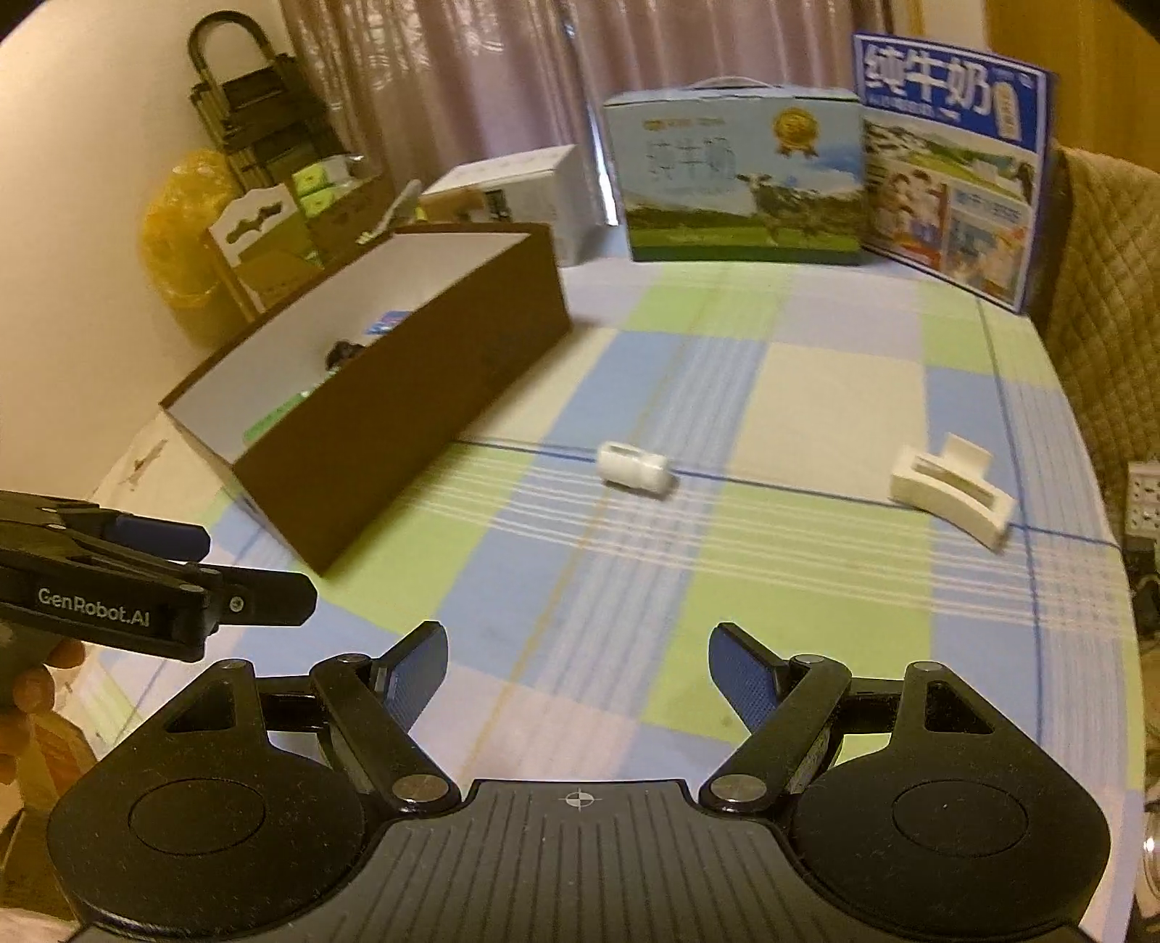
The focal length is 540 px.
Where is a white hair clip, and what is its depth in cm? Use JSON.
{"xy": [950, 494], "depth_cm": 27.6}
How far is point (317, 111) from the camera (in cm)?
146.6
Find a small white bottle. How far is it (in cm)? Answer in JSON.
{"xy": [634, 467], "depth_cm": 35.5}
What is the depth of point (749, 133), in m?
0.444
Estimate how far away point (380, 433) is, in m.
0.382
